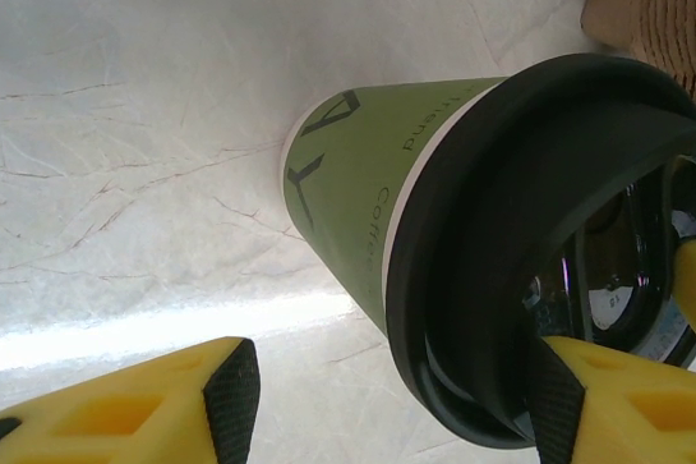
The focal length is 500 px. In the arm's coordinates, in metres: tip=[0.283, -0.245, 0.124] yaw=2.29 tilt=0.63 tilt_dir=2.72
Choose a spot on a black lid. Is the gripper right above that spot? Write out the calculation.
Black lid: at (534, 248)
Going straight down, the gripper lands at: (391, 363)
Offset right in the picture ≈ 0.017 m
Offset up in the picture ≈ 0.024 m
Picture right, in the arm's axes = (cos(yaw), sin(yaw)) = (cos(2.29), sin(2.29)) = (-0.659, 0.752)
Picture up, in the arm's axes = (-sin(yaw), cos(yaw)) = (-0.752, -0.659)
Move = offset right × picture right + offset up × picture up = 0.017 × (-0.659, 0.752) + 0.024 × (-0.752, -0.659) = (-0.029, -0.003) m
New position = tip + move = (0.283, -0.245) + (-0.029, -0.003) = (0.254, -0.248) m
Length of the move = √((-0.029)² + (-0.003)²) = 0.029 m
Lined up (within 0.02 m)? 0.029 ≥ 0.02, so no
